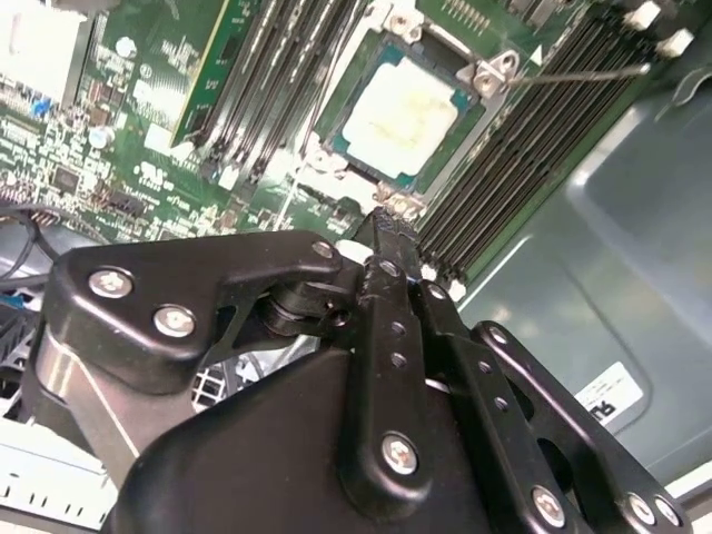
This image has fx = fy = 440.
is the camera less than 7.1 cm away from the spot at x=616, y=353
No

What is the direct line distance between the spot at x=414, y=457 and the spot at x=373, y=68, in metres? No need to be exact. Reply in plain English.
The estimated distance from the spot at x=373, y=68 to the spot at x=414, y=457 is 0.17 m.

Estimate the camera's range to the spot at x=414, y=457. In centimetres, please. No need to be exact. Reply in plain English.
The spot at x=414, y=457 appears at a camera distance of 6 cm.

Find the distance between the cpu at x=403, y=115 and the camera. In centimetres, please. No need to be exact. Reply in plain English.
The depth of the cpu at x=403, y=115 is 20 cm.

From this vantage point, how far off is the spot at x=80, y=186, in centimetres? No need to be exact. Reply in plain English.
From the lens, the spot at x=80, y=186 is about 23 cm away.

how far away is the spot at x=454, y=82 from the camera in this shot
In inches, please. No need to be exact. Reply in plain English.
From the viewpoint of this photo, the spot at x=454, y=82 is 8 in away.

